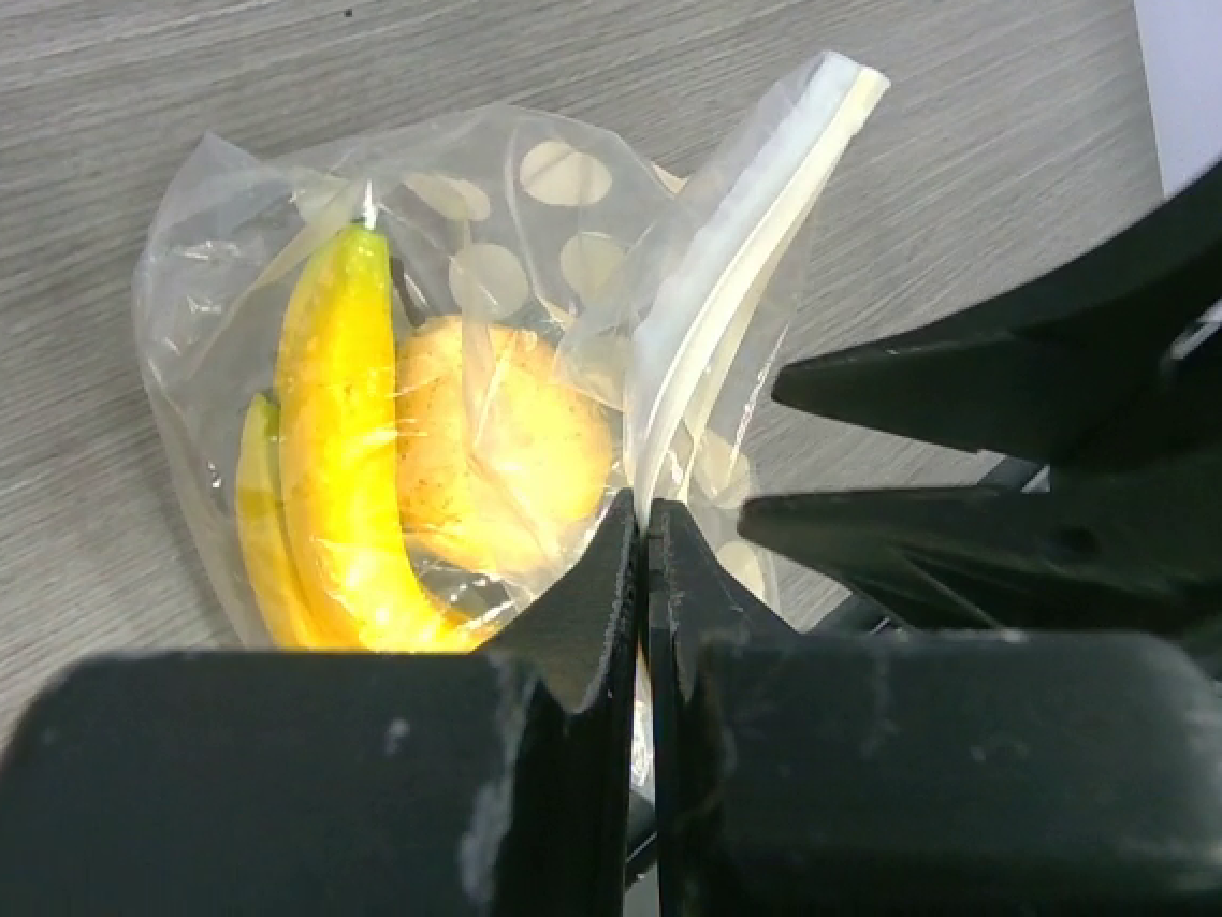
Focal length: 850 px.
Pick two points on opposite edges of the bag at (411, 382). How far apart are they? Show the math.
Real span ≈ 25.6 cm
Edge pixels: (154, 417), (782, 334)
Apparent span = √((782 − 154)² + (417 − 334)²) = 633 px
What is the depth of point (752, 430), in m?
0.40
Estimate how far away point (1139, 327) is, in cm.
17.7
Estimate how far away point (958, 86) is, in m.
0.47
